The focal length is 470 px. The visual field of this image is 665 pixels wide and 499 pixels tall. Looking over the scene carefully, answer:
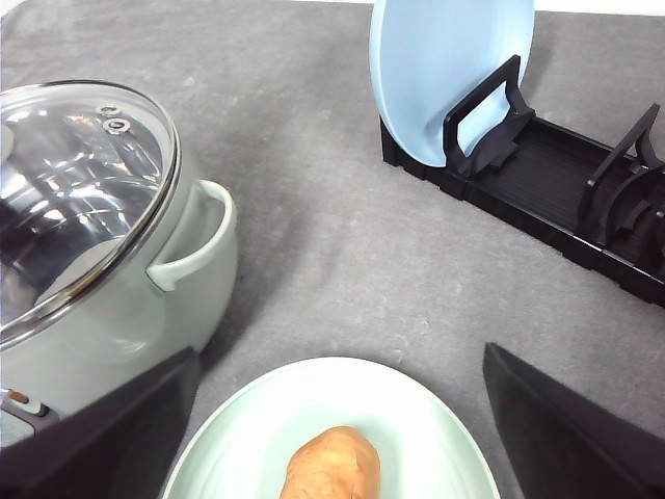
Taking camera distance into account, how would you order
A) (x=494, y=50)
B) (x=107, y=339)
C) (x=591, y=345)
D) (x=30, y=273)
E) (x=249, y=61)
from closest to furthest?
(x=107, y=339), (x=591, y=345), (x=30, y=273), (x=494, y=50), (x=249, y=61)

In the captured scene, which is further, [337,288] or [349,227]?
[349,227]

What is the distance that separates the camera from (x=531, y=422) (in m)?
0.099

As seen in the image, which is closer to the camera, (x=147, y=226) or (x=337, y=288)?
(x=147, y=226)

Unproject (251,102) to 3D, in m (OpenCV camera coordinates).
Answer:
(-0.105, -0.171, 0.552)

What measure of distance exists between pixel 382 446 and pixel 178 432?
0.224 metres

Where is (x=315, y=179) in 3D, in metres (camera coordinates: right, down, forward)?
(-0.026, -0.068, 0.465)

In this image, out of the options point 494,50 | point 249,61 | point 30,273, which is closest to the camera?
point 30,273

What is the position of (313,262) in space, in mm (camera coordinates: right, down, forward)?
(-25, 12, 406)

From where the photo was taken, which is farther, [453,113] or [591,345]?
[453,113]

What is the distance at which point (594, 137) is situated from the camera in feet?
1.471

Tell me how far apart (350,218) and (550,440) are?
34.4cm

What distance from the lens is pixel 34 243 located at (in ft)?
1.317

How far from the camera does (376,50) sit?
1.081ft

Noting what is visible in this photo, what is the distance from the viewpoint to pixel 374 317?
0.367 meters

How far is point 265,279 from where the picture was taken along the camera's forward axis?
1.318 ft

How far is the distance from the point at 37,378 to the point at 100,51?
1.870ft

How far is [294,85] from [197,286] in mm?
336

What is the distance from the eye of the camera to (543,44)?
1.794ft

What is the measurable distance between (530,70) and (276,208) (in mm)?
321

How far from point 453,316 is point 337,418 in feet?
0.379

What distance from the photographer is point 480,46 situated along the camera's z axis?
427 millimetres

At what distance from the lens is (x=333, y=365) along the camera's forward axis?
12.72 inches
